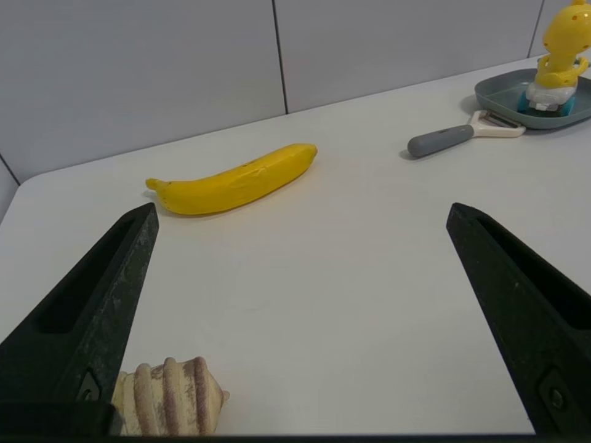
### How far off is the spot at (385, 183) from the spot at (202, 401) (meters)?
0.297 m

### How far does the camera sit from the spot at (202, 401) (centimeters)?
23.5 cm

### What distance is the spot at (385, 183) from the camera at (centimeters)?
44.1 cm

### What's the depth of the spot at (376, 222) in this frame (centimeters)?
39.4 cm

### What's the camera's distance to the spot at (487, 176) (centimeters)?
42.9 cm

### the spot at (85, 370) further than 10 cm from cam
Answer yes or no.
No

